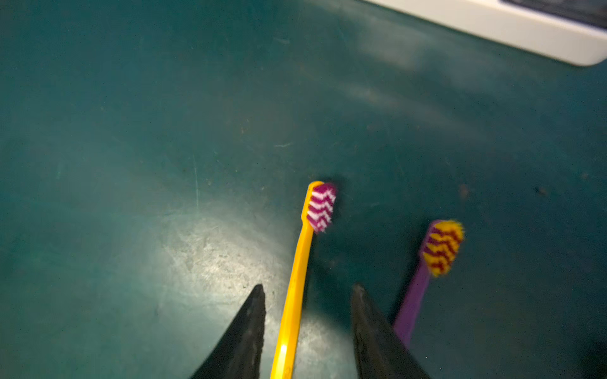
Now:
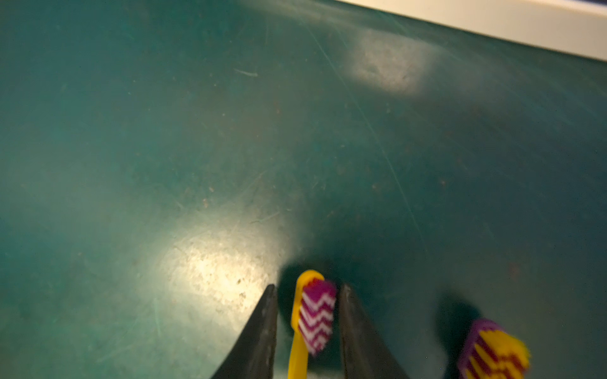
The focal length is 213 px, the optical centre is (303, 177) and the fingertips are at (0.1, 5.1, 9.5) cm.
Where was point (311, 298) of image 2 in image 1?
[318, 192]
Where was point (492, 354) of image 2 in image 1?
[439, 232]
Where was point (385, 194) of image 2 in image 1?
[375, 132]
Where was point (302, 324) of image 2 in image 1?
[310, 212]
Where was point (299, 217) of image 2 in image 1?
[311, 144]
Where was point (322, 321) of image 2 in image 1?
[325, 209]
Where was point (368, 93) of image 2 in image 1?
[370, 61]
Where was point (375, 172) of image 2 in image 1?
[370, 117]
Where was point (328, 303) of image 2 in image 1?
[330, 198]
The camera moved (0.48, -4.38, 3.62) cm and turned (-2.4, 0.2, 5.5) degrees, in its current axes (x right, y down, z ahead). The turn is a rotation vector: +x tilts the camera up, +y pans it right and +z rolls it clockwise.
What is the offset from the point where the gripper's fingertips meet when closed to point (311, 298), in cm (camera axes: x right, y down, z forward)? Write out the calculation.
Same point in image 1: (318, 192)
Lens distortion: small
Corrected for the turn = (318, 192) rotated by (2.4, -0.2, -5.5) degrees = (318, 182)
Disparity in y = 182 − 298 = -116 px
Pixels from centre = 182 − 177 = 5 px
Depth = (focal length × move down − pixels from centre × move ahead) ÷ disparity = (213 × (-4.38) − 5 × 3.62) ÷ (-116) = (-932.94 − 18.1) ÷ (-116) = -951.04 ÷ (-116) = 8.2 cm
Right of the camera ≈ 0.3 cm
Down from the camera ≈ 4.4 cm
From the fingertips = (right, down, depth) − fingertips = (0.3, 4.4, 8.2) − (0.1, 5.1, 9.5) = (0.2, -0.7, -1.3) cm
Between the fingers? maybe
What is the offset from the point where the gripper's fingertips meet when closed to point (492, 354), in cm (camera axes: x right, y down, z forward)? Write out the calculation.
Same point in image 1: (439, 232)
Lens distortion: small
Corrected for the turn = (439, 232) rotated by (2.4, -0.2, -5.5) degrees = (441, 209)
Disparity in y = 209 − 354 = -145 px
Pixels from centre = 209 − 177 = 32 px
Depth = (focal length × move down − pixels from centre × move ahead) ÷ disparity = (213 × (-4.38) − 32 × 3.62) ÷ (-145) = (-932.94 − 115.84) ÷ (-145) = -1048.78 ÷ (-145) = 7.2 cm
Right of the camera ≈ 6.4 cm
Down from the camera ≈ 5.7 cm
From the fingertips = (right, down, depth) − fingertips = (6.4, 5.7, 7.2) − (0.1, 5.1, 9.5) = (6.3, 0.6, -2.3) cm
Between the fingers? no
